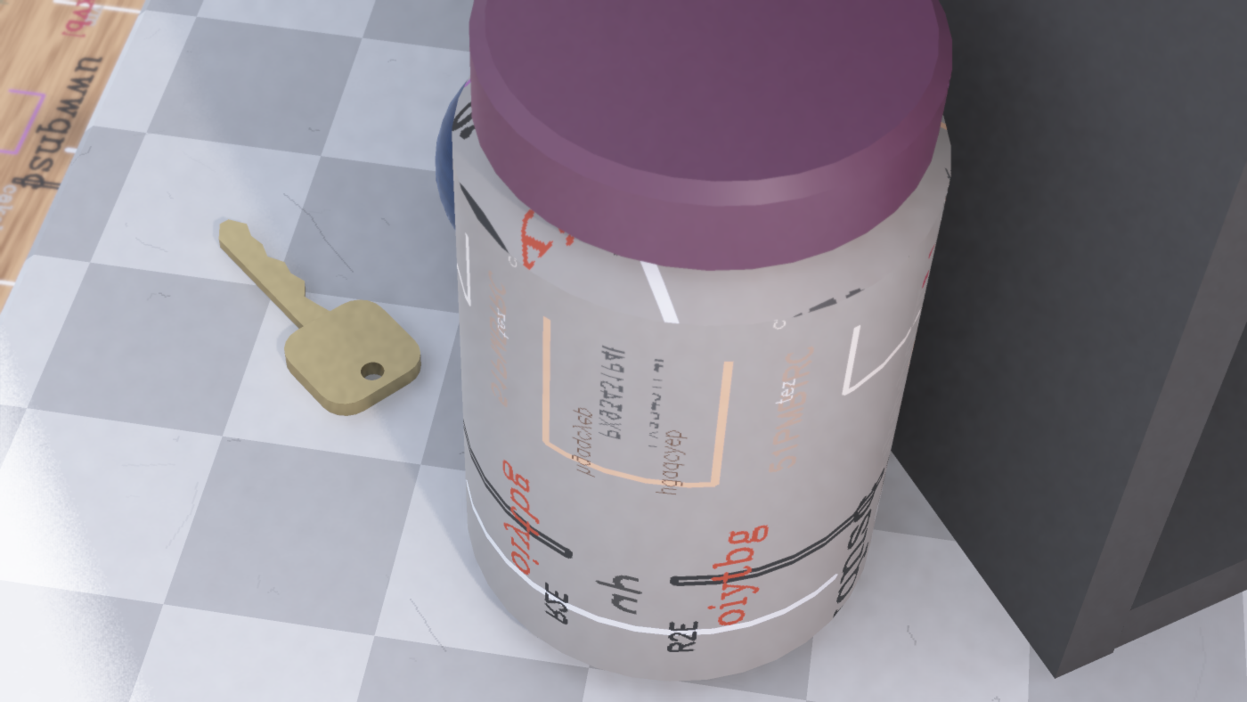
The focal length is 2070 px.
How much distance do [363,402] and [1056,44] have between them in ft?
0.46

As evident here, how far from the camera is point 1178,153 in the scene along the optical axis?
9.74 inches

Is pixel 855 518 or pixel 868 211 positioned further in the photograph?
pixel 855 518

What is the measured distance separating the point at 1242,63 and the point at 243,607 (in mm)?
175

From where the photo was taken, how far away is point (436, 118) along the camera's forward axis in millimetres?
398

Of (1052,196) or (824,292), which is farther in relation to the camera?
(1052,196)

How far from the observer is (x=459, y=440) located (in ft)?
1.14

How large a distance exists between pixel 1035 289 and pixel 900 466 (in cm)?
6.7

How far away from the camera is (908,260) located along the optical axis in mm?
259

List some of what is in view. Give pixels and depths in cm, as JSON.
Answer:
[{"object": "jar", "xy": [689, 310], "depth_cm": 25.0}]

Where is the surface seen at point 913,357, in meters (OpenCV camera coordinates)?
(0.046, 0.001, 0.331)

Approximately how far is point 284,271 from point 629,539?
4.31 inches

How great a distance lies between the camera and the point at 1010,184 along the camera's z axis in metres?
0.29

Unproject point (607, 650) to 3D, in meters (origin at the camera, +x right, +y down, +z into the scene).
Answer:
(-0.002, 0.045, 0.309)

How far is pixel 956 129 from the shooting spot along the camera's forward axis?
29.4cm

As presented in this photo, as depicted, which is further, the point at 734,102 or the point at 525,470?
the point at 525,470

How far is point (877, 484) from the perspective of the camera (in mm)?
305

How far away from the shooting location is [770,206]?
239 millimetres
